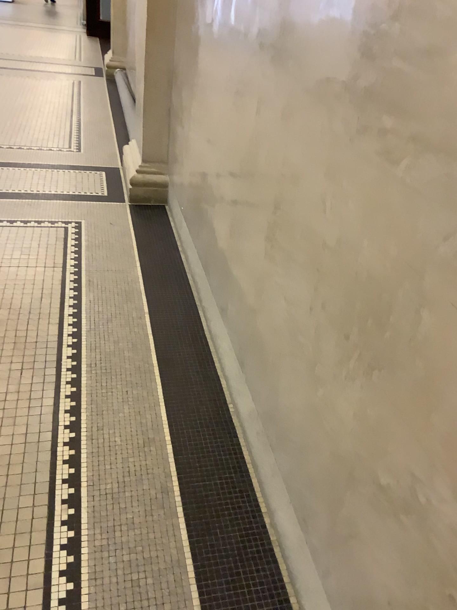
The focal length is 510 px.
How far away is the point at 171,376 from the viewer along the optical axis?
2213 millimetres

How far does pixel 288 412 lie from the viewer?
1472 millimetres

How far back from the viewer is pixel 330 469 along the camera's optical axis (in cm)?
121

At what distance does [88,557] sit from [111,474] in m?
0.30

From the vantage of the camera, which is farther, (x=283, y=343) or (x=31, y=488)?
(x=31, y=488)

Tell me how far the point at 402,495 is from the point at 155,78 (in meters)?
3.13

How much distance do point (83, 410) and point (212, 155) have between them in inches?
47.4

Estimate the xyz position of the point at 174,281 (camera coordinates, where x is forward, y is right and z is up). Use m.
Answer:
(2.85, -0.31, 0.12)

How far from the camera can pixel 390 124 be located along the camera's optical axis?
93cm

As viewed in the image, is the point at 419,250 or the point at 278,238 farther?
the point at 278,238

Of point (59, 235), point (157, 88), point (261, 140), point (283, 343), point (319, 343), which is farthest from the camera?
point (157, 88)

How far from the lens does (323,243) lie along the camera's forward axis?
1.21 metres

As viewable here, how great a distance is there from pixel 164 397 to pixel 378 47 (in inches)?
60.5

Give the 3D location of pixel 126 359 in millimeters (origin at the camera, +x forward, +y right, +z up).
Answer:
(2270, -462, -253)

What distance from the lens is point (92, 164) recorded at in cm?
420

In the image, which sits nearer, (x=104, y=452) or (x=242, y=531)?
(x=242, y=531)

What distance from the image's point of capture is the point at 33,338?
2.29 metres

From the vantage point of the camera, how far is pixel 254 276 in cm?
173

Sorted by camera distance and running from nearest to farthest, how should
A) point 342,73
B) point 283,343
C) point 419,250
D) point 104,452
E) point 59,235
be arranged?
point 419,250
point 342,73
point 283,343
point 104,452
point 59,235

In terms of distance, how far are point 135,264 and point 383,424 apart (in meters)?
2.22

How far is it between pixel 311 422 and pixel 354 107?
29.9 inches

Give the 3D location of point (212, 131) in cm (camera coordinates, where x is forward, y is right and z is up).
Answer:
(221, -8, 75)

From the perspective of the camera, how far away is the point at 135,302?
265cm
